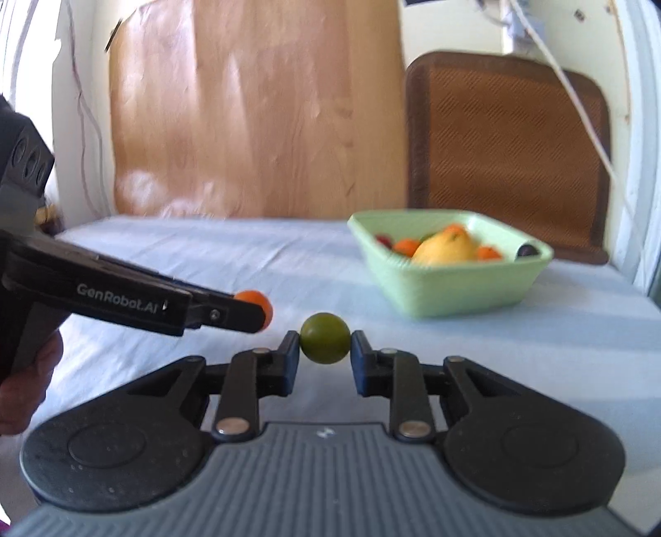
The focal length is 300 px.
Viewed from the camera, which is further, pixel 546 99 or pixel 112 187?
pixel 112 187

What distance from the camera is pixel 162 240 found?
1.522ft

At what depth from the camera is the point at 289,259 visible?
37.2 cm

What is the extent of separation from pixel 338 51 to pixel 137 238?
48.1 cm

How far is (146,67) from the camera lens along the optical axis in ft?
1.803

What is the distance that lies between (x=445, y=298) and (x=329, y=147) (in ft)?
1.255

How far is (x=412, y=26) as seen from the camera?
0.384 m

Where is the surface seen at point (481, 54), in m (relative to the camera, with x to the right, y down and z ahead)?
(0.246, -0.327, 0.349)

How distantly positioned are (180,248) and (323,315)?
35.6 centimetres

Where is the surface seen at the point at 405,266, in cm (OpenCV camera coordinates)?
(5.7, 0.1, 20.8)

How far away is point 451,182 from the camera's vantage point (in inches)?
18.00

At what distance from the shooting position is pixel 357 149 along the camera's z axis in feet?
1.644

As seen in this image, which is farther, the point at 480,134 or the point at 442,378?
the point at 480,134

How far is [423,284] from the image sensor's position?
0.214 metres

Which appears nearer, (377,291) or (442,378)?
(442,378)

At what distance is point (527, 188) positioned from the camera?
41.2cm

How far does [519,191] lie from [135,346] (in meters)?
0.550
